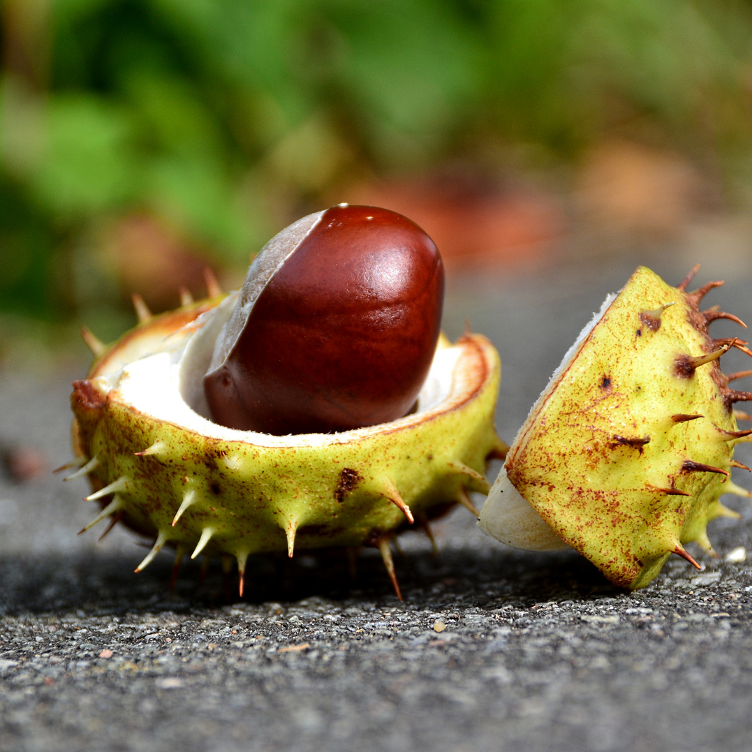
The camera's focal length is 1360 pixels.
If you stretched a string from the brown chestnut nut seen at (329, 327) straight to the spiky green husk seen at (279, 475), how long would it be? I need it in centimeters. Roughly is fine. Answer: It's about 2 cm.
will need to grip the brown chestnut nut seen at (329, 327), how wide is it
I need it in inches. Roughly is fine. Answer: About 1 in across.
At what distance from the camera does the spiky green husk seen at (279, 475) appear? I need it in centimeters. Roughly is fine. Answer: Close to 16 cm.
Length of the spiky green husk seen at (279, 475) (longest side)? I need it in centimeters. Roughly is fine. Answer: Estimated 5 cm.
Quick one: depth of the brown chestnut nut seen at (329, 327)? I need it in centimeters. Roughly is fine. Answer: The depth is 17 cm.
